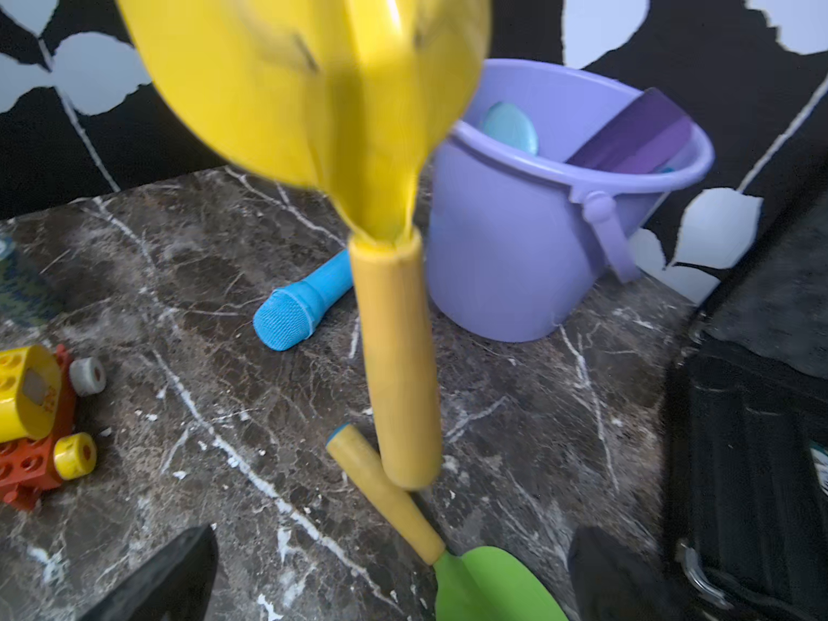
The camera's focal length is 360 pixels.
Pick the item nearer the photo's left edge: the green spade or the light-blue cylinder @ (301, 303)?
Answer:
The light-blue cylinder
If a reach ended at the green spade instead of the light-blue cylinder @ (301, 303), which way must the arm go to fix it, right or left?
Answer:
Left
